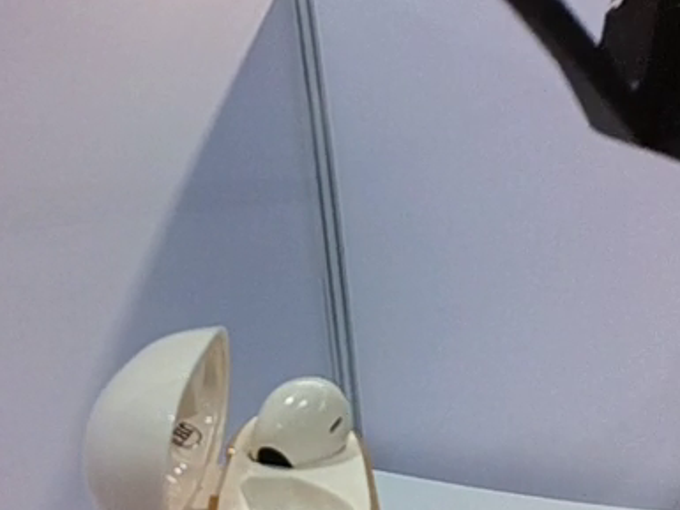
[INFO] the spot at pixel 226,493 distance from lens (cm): 7.4
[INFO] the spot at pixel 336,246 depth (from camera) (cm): 105.5
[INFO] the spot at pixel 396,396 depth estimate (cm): 103.0
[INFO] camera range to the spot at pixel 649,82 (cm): 15.7
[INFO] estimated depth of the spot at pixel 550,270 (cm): 84.8
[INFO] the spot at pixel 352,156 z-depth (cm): 102.5
